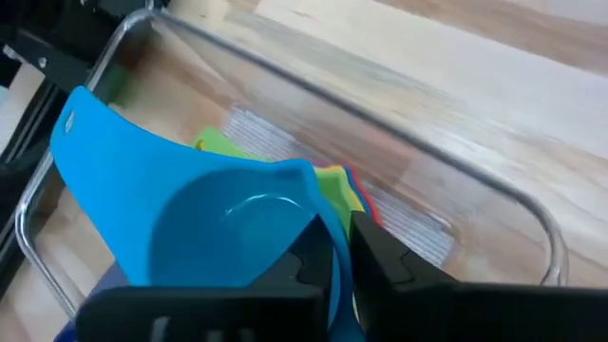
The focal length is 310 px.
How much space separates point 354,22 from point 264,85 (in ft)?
0.289

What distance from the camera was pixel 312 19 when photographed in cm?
25.6

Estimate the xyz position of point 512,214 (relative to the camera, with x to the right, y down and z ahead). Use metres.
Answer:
(0.124, 0.026, 0.186)

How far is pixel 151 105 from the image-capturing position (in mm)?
306

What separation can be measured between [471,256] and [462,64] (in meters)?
0.127

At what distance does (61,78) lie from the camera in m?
0.304

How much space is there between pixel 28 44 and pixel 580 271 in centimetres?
49.4

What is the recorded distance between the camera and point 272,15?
0.271 metres

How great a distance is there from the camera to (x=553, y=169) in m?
0.182

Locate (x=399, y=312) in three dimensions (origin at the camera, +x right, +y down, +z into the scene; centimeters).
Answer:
(1.8, 2.8, 6.1)

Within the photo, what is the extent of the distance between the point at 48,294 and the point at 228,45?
0.313 metres

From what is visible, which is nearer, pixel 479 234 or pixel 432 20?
pixel 479 234

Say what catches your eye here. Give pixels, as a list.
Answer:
- light blue cup [204,228]

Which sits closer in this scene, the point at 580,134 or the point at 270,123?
the point at 580,134

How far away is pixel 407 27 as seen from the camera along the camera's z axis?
226 mm

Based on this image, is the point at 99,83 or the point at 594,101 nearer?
the point at 594,101

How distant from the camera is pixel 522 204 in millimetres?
185

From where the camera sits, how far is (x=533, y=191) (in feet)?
0.604
